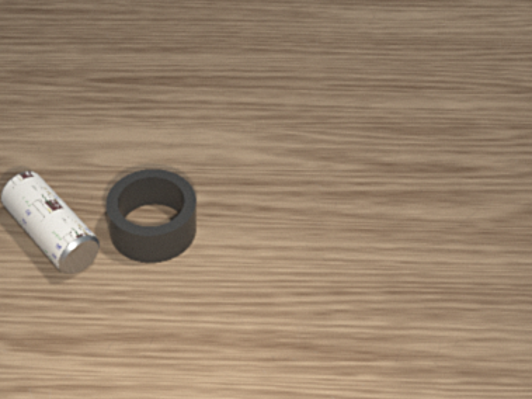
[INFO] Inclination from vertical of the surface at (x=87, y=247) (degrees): 2
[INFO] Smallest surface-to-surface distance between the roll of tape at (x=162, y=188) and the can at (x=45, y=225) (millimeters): 20
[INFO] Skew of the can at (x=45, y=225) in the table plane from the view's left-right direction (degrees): 48
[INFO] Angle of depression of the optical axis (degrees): 47
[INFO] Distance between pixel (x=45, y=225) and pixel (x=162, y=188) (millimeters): 146
